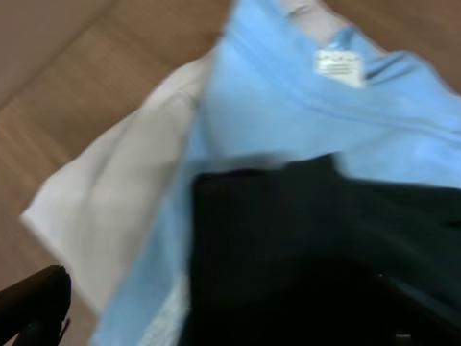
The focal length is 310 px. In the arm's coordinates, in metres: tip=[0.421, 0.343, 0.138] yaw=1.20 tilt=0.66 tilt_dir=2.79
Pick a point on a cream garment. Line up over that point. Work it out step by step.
Cream garment: at (89, 214)
Spot straight below the gripper: (220, 268)
Offset right in the image ≈ -0.081 m
Offset up in the image ≈ 0.026 m
Image right, in the arm's axes = (cos(yaw), sin(yaw)) = (cos(1.20), sin(1.20)) = (0.362, 0.932)
Image up, in the arm's axes = (-sin(yaw), cos(yaw)) = (-0.932, 0.362)
Move = offset right · image right + offset up · image up = -0.081 · (0.362, 0.932) + 0.026 · (-0.932, 0.362) = (-0.054, -0.066) m
Target = tip + move = (0.421, 0.343) + (-0.054, -0.066) = (0.367, 0.277) m
Distance to move = √((-0.054)² + (-0.066)²) = 0.085 m
Lined up already (within 0.02 m)? 0.085 ≥ 0.02, so no
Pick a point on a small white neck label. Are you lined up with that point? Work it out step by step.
Small white neck label: at (339, 63)
Spot straight below the gripper: (220, 268)
Offset right in the image ≈ 0.067 m
Offset up in the image ≈ 0.112 m
Image right, in the arm's axes = (cos(yaw), sin(yaw)) = (cos(1.20), sin(1.20)) = (0.362, 0.932)
Image up, in the arm's axes = (-sin(yaw), cos(yaw)) = (-0.932, 0.362)
Move = offset right · image right + offset up · image up = 0.067 · (0.362, 0.932) + 0.112 · (-0.932, 0.362) = (-0.080, 0.103) m
Target = tip + move = (0.421, 0.343) + (-0.080, 0.103) = (0.341, 0.446) m
Distance to move = √((-0.080)² + 0.103²) = 0.130 m
Lined up (within 0.02 m)? 0.130 ≥ 0.02, so no
